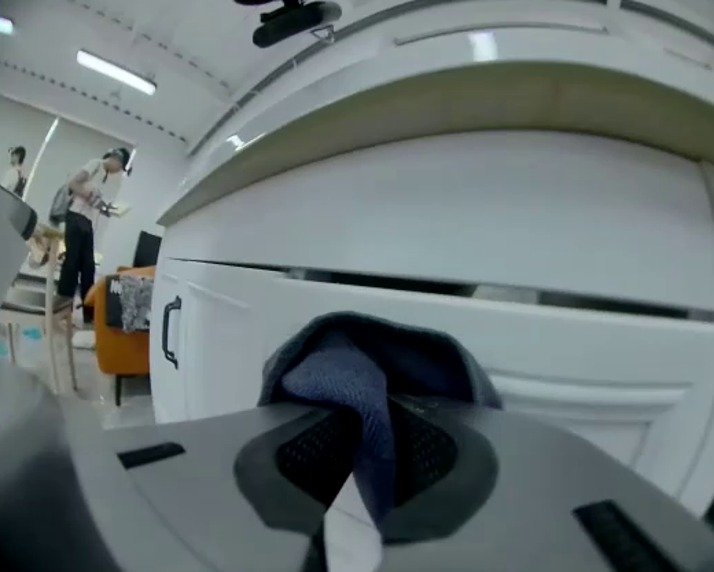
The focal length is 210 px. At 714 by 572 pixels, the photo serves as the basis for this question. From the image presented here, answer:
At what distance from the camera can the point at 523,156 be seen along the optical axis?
0.304ft

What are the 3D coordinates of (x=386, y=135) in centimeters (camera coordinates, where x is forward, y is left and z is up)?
(11.5, -1.7, 9.7)

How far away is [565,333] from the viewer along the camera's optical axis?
69 mm

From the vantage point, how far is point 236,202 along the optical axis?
21.4 centimetres

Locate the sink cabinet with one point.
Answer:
[526,325]

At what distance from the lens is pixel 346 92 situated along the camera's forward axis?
0.308 ft

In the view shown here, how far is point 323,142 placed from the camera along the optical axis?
0.13 m

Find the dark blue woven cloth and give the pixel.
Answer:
[348, 389]

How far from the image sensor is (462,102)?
0.259 ft

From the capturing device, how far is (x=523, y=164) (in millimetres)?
93

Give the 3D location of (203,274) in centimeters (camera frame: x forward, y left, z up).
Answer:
(23.7, 19.7, 1.4)

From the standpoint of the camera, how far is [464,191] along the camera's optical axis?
0.328ft
